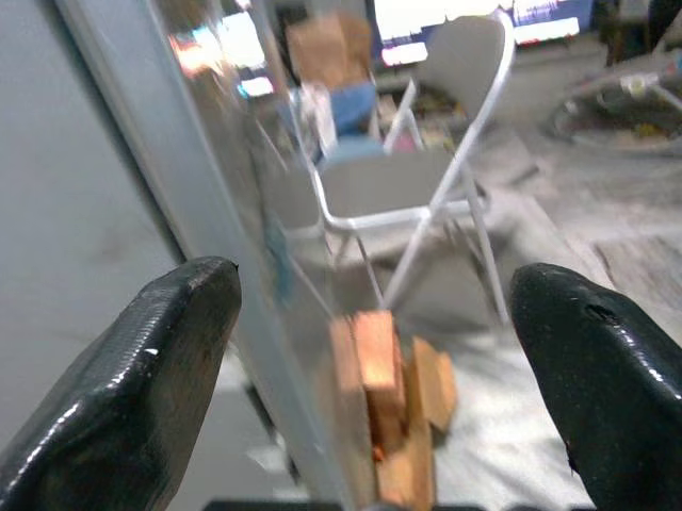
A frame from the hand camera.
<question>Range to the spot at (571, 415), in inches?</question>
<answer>3.0in</answer>
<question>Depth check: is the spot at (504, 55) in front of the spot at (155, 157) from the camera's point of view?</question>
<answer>No</answer>
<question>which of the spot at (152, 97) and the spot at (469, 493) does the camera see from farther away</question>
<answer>The spot at (469, 493)</answer>
